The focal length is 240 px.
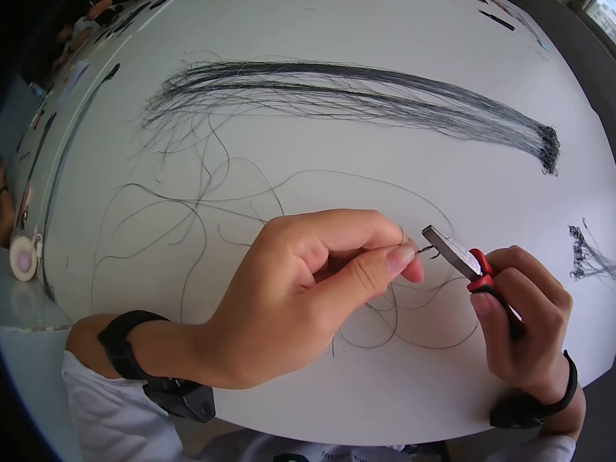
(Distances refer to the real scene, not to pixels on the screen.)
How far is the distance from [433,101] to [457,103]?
3.1 cm

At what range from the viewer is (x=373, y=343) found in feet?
0.514

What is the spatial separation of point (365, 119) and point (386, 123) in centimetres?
2.0

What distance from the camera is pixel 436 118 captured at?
18.2 cm

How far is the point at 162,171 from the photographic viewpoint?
7.78 inches

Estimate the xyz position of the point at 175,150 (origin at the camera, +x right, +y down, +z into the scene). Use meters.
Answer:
(-0.135, -0.079, 0.200)

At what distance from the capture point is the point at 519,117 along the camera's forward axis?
175mm

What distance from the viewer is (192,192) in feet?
0.623

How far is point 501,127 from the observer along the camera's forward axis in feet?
0.574

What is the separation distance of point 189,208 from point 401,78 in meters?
0.239

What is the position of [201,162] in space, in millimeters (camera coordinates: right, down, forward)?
(-99, -62, 194)

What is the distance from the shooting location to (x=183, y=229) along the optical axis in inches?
7.28

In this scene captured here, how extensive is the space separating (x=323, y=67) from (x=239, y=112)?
96mm

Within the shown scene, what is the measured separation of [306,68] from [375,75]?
2.81 inches

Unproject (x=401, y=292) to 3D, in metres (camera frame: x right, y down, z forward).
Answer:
(0.068, 0.046, 0.161)

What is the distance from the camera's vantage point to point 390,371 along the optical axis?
15.1cm

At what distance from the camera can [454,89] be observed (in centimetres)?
18.8

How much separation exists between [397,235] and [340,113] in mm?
139
